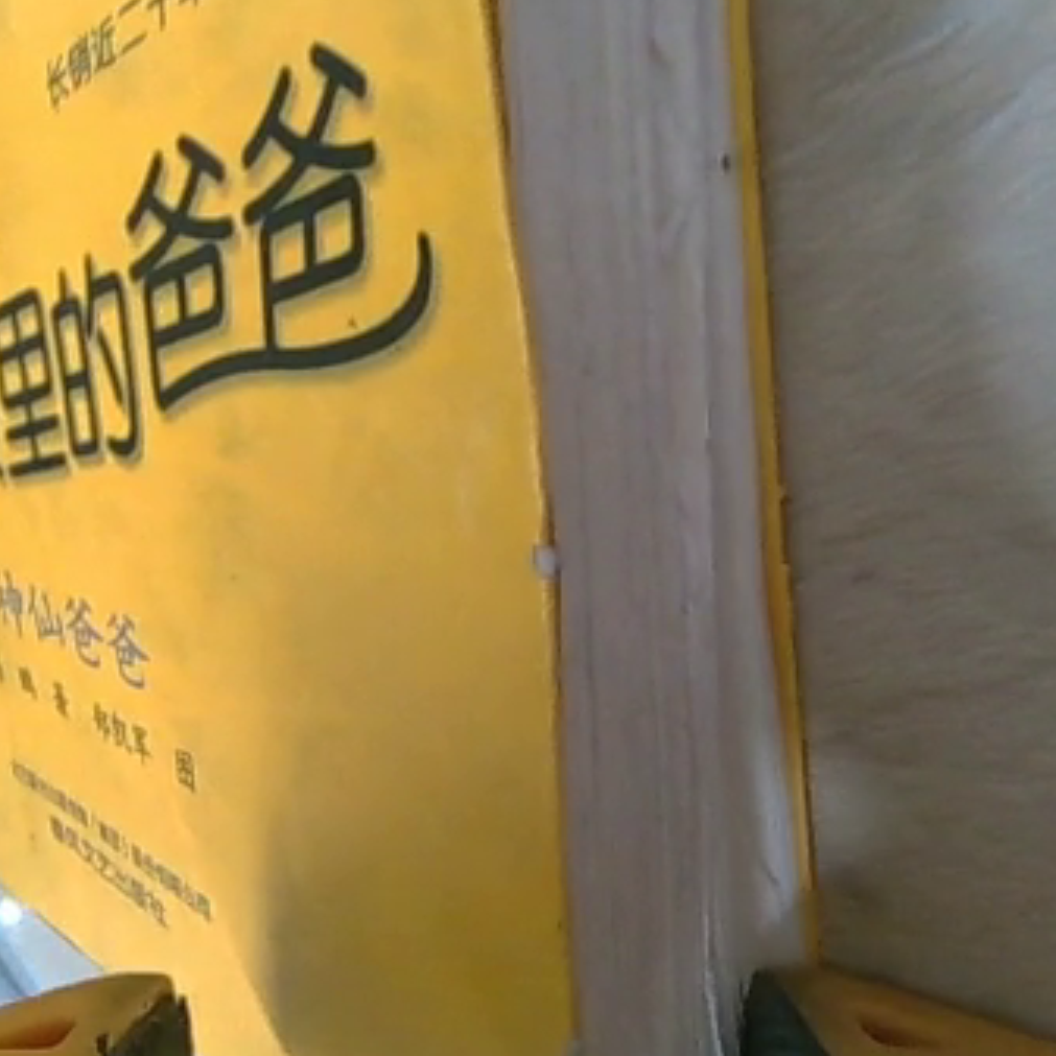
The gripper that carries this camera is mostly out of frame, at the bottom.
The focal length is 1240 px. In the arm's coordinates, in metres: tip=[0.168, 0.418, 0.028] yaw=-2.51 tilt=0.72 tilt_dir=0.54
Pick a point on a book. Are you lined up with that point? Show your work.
Book: at (280, 622)
Where the gripper would land if it went straight down: (468, 1026)
Offset right in the image ≈ -0.015 m
Offset up in the image ≈ 0.031 m
Image right, in the arm's axes = (cos(yaw), sin(yaw)) = (cos(-2.51), sin(-2.51)) = (-0.807, -0.590)
Image up, in the arm's axes = (-sin(yaw), cos(yaw)) = (0.590, -0.807)
Move = offset right × image right + offset up × image up = -0.015 × (-0.807, -0.590) + 0.031 × (0.590, -0.807) = (0.030, -0.016) m
Goal = tip + move = (0.168, 0.418) + (0.030, -0.016) = (0.198, 0.402) m
Distance to move = √(0.030² + (-0.016)²) = 0.034 m
Lined up (within 0.02 m)? 0.034 ≥ 0.02, so no
